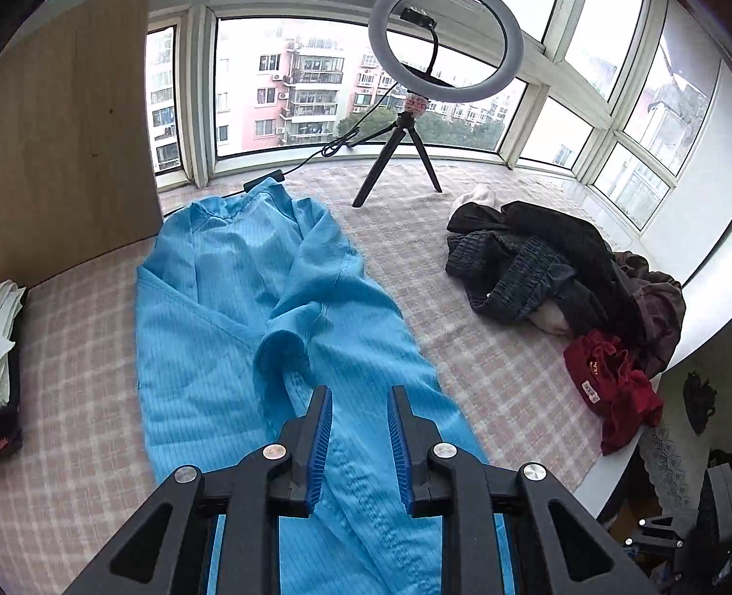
The segment joining the red garment located at (x=612, y=389) and the pink checked cloth located at (x=486, y=365) has a length of 19 cm.
From the viewpoint of this photo, the red garment located at (x=612, y=389) is 28 cm away.
The blue coat located at (x=249, y=302) is at a depth of 30 cm.
By my estimate, the point at (x=515, y=402) is 30 cm from the camera.
Comparing the point at (x=296, y=89) and the point at (x=230, y=222), the more distant object is the point at (x=296, y=89).
The real-world distance between the blue coat located at (x=249, y=302) and the point at (x=195, y=408) is approximately 13 cm.
The point at (x=296, y=89) and the point at (x=240, y=361) are 50 cm apart.
Of the pink checked cloth located at (x=486, y=365) and the point at (x=412, y=375), the one farther from the camera is the pink checked cloth located at (x=486, y=365).
